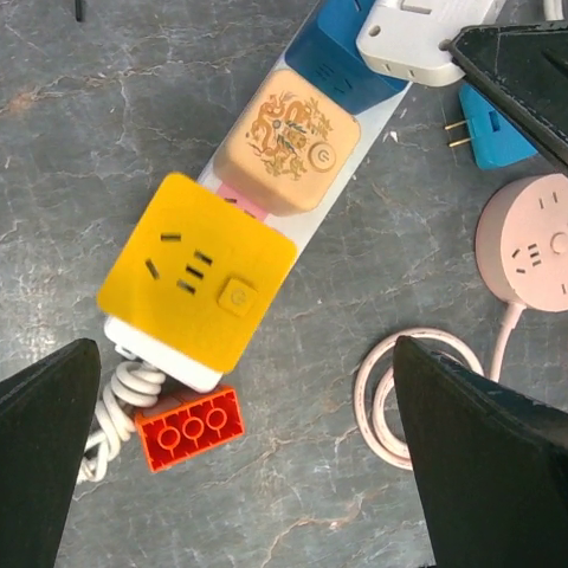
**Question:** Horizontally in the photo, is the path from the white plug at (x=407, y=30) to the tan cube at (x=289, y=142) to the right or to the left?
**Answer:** left

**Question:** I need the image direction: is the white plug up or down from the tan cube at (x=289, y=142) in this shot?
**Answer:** up

